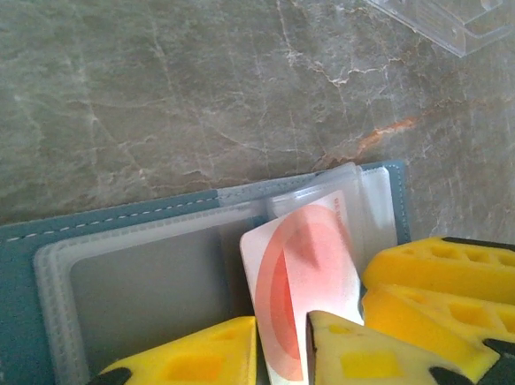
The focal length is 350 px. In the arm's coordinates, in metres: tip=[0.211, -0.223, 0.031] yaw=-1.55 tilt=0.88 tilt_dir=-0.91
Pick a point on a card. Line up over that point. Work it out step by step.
Card: pixel (299, 267)
Where the gripper would land: (235, 314)
Gap right in the picture ≈ 0.024 m
Gap up in the picture ≈ 0.012 m
Picture right, in the arm's axes = (cos(yaw), sin(yaw)) = (cos(-1.55), sin(-1.55)) = (0.021, -1.000)
Picture up, in the arm's axes = (-sin(yaw), cos(yaw)) = (1.000, 0.021)
Move = gap right × picture right + gap up × picture up = 0.024 × (0.021, -1.000) + 0.012 × (1.000, 0.021) = (0.013, -0.024) m
Target = tip + move = (0.211, -0.223) + (0.013, -0.024) = (0.224, -0.247) m
Distance to move = √(0.013² + (-0.024)²) = 0.027 m
Already lined up (within 0.02 m)? 0.027 ≥ 0.02, so no
